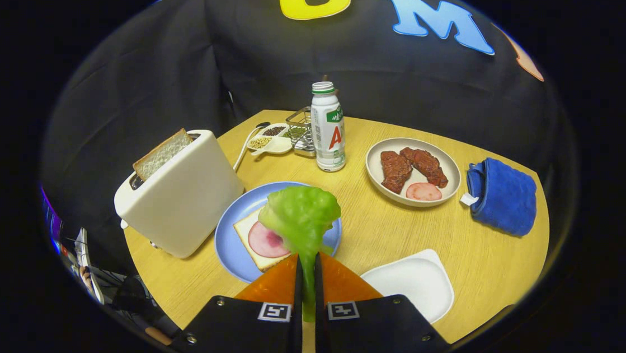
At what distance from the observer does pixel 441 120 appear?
0.473m

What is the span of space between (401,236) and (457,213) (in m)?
0.130

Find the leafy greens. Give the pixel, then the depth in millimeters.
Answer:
[300,217], 151 millimeters

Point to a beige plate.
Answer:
(380, 181)

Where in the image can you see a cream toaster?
(182, 194)

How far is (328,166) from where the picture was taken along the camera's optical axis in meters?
0.371

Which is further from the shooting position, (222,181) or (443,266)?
(222,181)

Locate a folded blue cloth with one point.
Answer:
[502, 196]

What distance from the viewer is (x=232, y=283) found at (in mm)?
214

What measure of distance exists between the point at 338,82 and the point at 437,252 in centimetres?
64.4

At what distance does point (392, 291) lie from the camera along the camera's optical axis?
16.5 cm

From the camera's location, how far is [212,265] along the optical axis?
0.239 meters

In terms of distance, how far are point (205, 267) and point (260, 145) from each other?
38.4cm

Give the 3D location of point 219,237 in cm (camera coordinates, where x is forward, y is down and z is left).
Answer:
(25.4, 11.7, 15.5)

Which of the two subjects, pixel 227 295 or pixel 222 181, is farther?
pixel 222 181

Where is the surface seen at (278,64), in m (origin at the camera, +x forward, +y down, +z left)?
(0.600, -0.538, 0.142)

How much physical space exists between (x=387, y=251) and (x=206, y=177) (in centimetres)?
31.3

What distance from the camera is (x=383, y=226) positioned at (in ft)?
0.863

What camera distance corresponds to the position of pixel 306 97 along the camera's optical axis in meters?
0.670

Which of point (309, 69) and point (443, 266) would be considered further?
point (309, 69)

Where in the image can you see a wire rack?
[301,132]

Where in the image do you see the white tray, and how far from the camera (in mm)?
(413, 282), 167 mm

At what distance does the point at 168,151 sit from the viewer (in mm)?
211
